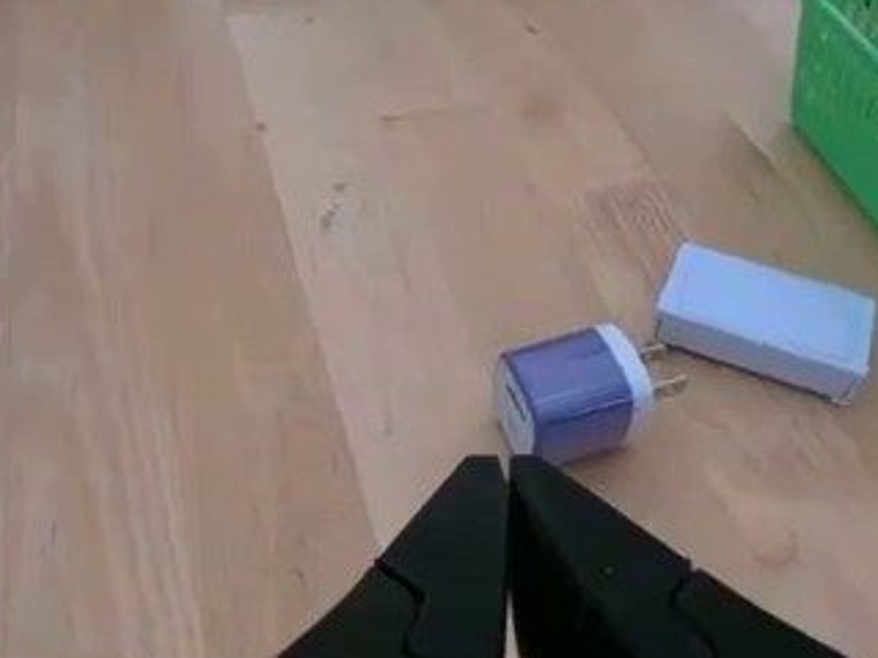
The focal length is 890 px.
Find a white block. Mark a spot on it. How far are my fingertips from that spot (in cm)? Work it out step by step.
Where the fingertips would meet: pixel (503, 489), depth ≈ 10.9 cm
White block: pixel (755, 317), depth ≈ 26.9 cm
Ahead = object depth - fingertip depth = 26.9 - 10.9 = 16.0 cm
Right of the fingertips ≈ 9.2 cm
Down from the fingertips ≈ -2.4 cm
Total distance = sqrt(ahead^2 + right^2 + down^2) = sqrt(16.0^2 + 9.2^2 + (-2.4)^2) = 18.6 cm
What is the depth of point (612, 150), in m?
0.35
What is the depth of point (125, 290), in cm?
29.6
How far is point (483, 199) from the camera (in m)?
0.33
